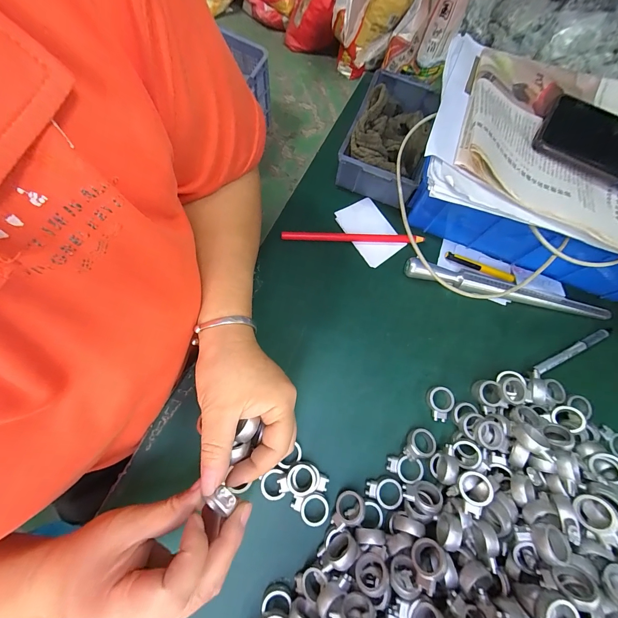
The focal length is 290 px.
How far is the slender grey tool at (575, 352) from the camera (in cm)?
32.6
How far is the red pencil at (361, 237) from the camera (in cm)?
34.8
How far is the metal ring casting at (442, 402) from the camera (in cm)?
30.2
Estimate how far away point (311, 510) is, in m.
0.265
